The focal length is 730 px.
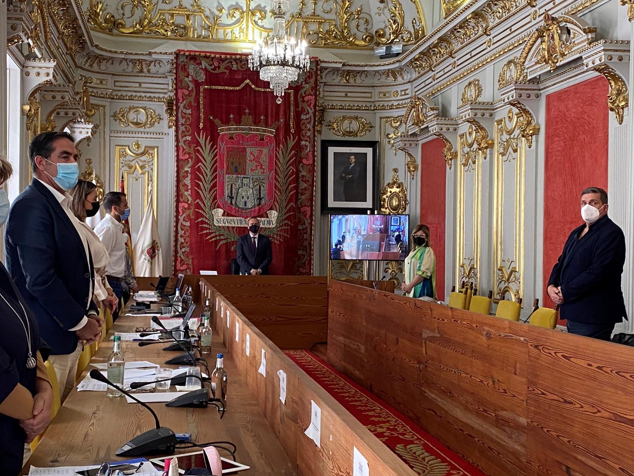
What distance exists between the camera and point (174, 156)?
11.2 m

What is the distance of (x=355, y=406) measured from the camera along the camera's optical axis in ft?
15.8

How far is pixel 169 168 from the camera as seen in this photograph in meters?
11.3

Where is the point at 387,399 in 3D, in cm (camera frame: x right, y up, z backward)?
(48, -110, -500)

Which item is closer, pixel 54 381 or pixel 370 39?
pixel 54 381

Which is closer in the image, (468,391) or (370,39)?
(468,391)

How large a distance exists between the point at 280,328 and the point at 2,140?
3.60 m

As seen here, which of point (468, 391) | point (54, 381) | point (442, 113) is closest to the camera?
point (54, 381)

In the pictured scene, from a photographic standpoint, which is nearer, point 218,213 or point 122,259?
point 122,259

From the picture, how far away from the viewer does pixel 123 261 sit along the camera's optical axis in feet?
21.9

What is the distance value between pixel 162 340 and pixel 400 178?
8006mm

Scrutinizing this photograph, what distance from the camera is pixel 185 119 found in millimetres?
11190

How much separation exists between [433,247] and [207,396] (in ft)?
27.2

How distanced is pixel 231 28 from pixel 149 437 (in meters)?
10.3

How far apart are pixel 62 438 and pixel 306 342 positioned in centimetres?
594

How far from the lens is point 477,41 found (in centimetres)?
907

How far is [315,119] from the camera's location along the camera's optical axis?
1150 centimetres

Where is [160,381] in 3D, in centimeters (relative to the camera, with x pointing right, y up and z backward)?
(-64, -59, -297)

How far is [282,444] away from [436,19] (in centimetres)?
925

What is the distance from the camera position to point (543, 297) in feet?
24.0

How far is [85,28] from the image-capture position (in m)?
9.56

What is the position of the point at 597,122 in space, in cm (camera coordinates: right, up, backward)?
(247, 101, -657)

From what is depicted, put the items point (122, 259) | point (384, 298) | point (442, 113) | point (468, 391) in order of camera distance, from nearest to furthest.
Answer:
1. point (468, 391)
2. point (384, 298)
3. point (122, 259)
4. point (442, 113)
